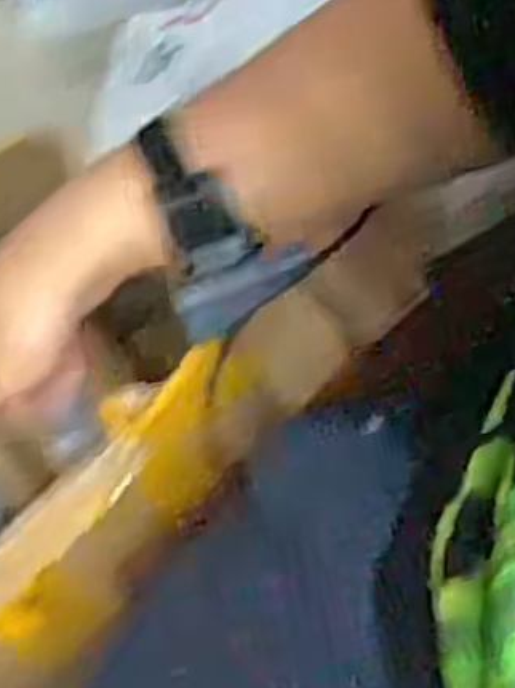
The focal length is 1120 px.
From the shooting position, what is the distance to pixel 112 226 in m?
0.525

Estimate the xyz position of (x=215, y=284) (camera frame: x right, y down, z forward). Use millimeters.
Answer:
(-20, -29, 546)

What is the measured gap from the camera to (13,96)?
1454mm

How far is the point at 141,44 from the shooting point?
94.2cm

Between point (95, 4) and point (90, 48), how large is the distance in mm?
60

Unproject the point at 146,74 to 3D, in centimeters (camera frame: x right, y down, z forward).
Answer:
(-9.4, -22.8, 94.3)

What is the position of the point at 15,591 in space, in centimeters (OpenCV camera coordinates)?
(-14.1, 14.4, 67.5)

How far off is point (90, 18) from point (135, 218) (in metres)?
0.972

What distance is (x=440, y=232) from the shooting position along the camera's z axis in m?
0.579

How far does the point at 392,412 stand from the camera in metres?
0.662

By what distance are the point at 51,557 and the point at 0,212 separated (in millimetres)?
237

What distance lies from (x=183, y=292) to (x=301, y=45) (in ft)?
0.428

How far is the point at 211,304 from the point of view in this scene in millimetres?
548

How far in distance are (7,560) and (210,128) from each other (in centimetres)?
29.5

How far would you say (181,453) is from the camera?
70.9 centimetres

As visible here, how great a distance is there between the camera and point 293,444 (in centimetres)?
69.3

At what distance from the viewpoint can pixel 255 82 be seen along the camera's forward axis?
524mm

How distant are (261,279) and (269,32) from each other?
46.2cm
